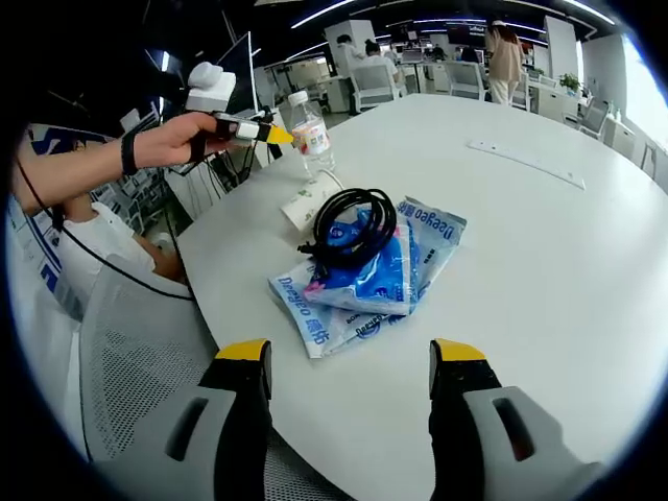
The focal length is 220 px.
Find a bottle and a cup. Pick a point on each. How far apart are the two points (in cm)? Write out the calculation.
Bottle: at (309, 130), depth ≈ 33.3 cm
Cup: at (324, 185), depth ≈ 28.3 cm
Difference across the image ≈ 11.7 cm
Depth difference = 33.3 − 28.3 = 5.0 cm
Straight-line distance = √(difference across the image² + depth difference²) = √(11.7² + 5.0²) = 12.7 cm
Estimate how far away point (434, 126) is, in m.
0.509
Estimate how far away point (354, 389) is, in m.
0.158
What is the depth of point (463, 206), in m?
0.277
